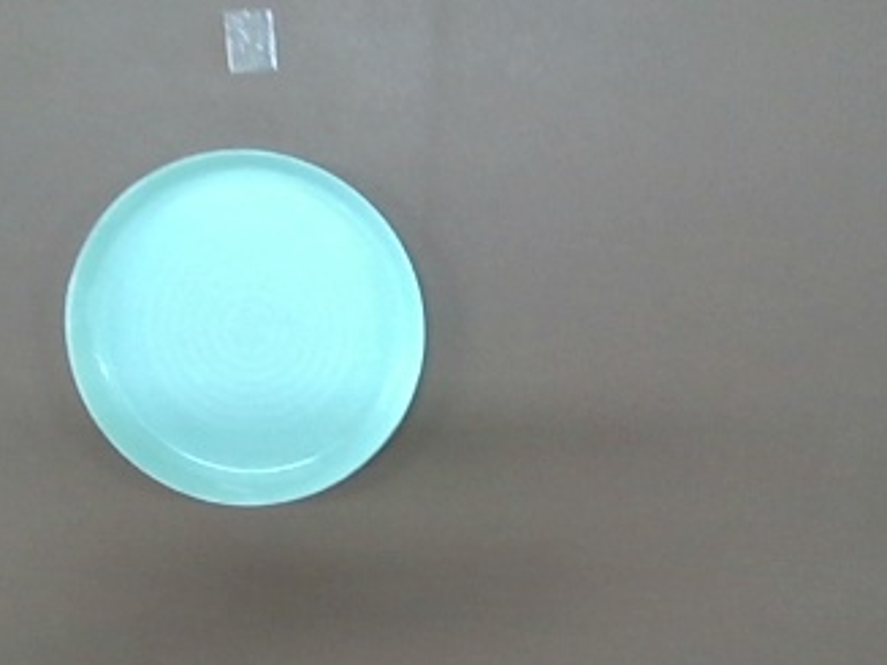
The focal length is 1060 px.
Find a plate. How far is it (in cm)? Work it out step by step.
Pixel: (245, 297)
Edges: (66, 327), (424, 327)
Span in pixels = 424 - 66 = 358 px
Physical span ≈ 18.7 cm
Distance = focal length * physical span / span in pixels = 1060 * 18.7 / 358 = 55.4 cm
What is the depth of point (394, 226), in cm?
54.9
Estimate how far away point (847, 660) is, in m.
0.601
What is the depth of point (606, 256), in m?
0.553
